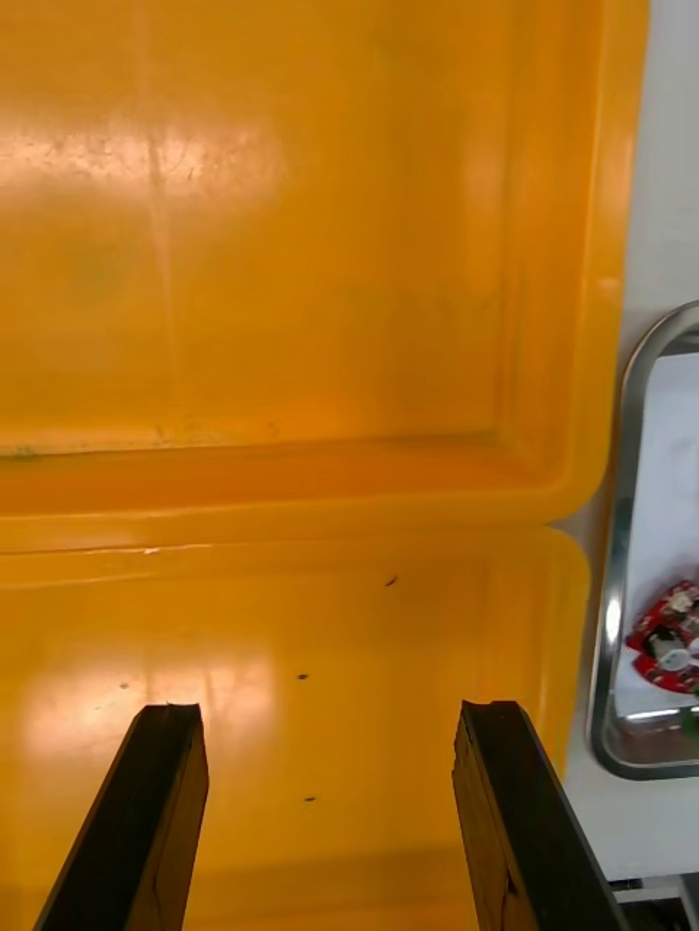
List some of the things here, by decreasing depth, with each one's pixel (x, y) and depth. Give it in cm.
1. silver metal tray: [642, 745]; 32.1 cm
2. yellow plastic tray: [329, 681]; 31.0 cm
3. red snack packet: [666, 637]; 30.5 cm
4. yellow plastic tray: [354, 262]; 25.2 cm

